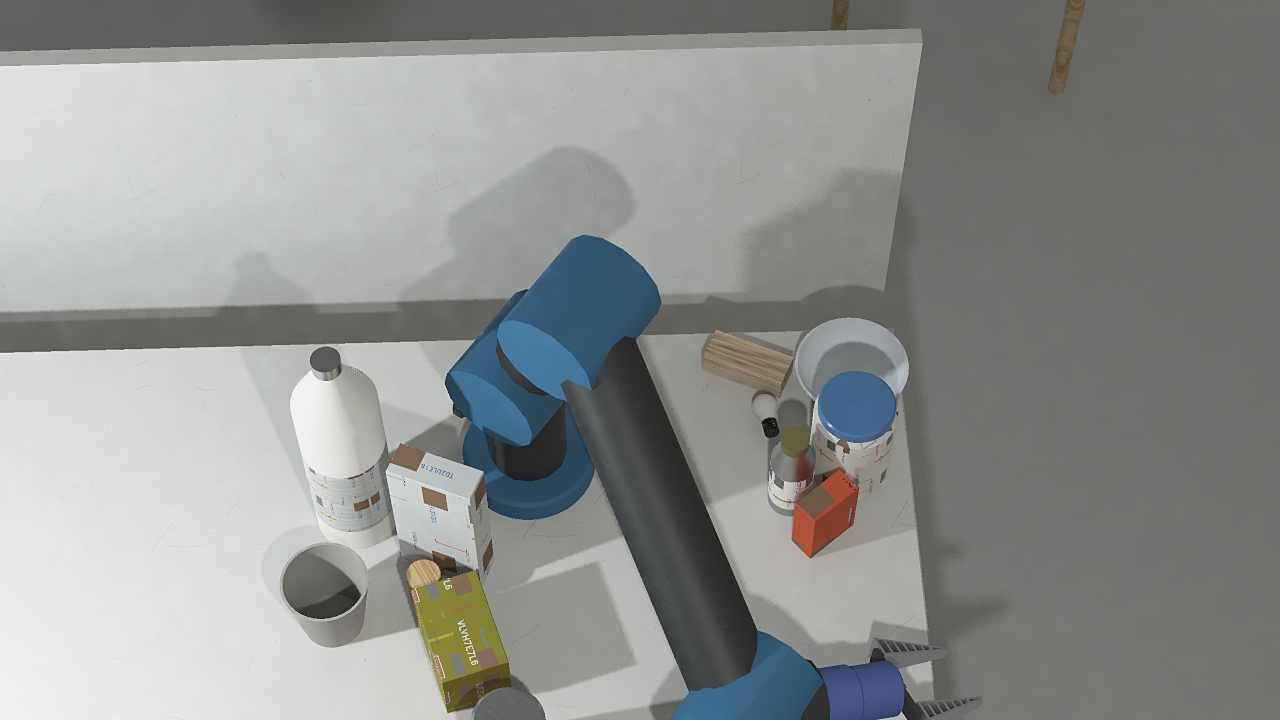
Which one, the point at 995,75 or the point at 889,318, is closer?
the point at 889,318

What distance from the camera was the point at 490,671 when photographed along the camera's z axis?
234.0cm

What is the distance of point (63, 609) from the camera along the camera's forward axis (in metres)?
2.452

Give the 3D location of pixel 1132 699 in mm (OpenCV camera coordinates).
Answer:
(704, 485, 3311)

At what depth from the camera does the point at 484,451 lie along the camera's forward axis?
8.250 ft

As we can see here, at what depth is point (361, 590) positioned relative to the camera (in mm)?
2414

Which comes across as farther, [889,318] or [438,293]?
[889,318]

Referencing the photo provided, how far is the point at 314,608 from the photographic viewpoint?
8.030ft

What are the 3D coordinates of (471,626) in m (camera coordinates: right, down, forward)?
(-0.171, 0.271, 2.357)

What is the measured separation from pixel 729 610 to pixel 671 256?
0.670m

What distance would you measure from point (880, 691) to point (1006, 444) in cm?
135.2

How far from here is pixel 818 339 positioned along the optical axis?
2611mm

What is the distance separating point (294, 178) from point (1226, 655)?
1.576 metres

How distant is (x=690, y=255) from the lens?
274.7 centimetres

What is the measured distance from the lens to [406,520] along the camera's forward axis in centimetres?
239.4

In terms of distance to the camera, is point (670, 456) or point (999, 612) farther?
point (999, 612)

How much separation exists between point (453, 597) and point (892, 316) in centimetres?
145.2
